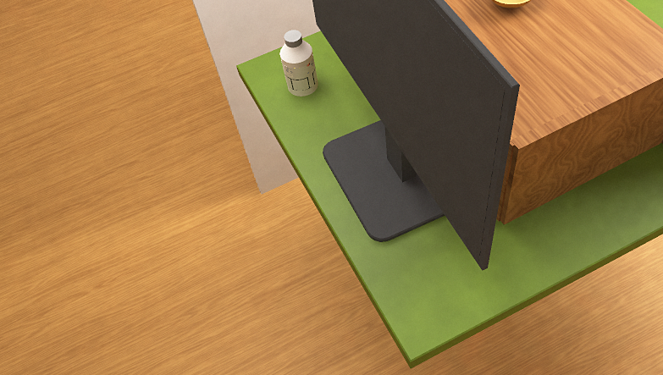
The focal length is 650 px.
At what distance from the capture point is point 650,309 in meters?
1.63

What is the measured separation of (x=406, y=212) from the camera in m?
1.02

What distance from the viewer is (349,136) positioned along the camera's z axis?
1.12 metres

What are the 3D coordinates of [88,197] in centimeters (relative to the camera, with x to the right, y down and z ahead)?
(-75.5, 3.2, 204.2)

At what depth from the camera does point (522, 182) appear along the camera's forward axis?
3.016 feet

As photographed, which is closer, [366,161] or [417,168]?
[417,168]

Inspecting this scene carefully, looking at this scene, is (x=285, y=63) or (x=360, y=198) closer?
(x=360, y=198)

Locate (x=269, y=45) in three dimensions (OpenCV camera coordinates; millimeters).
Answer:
(-148, -341, 1567)

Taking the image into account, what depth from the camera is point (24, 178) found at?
2117 mm

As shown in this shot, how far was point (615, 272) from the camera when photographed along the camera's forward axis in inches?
66.95

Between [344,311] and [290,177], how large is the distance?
467 mm

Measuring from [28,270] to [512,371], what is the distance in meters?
1.38

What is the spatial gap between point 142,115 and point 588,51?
1.64m

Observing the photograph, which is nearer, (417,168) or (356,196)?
(417,168)

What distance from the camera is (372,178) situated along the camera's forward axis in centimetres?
106.2

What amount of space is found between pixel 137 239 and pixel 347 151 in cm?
104.5

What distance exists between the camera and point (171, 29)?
8.084ft
